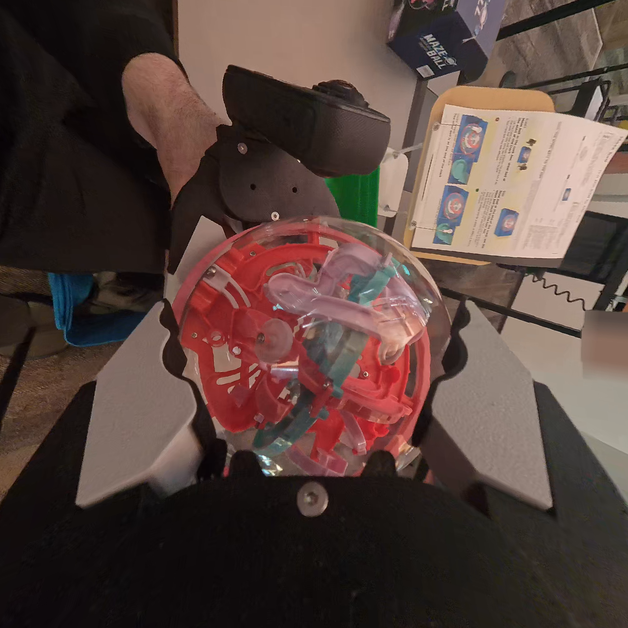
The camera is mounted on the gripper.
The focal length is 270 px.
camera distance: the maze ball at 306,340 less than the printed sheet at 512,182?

Yes.

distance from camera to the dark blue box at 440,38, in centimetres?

56.2 centimetres.

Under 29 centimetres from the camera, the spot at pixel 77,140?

No.

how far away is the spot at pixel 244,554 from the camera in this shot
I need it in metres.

0.043 metres.

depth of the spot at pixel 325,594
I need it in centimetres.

3.9 centimetres.

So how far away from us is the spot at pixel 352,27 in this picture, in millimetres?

550 millimetres.

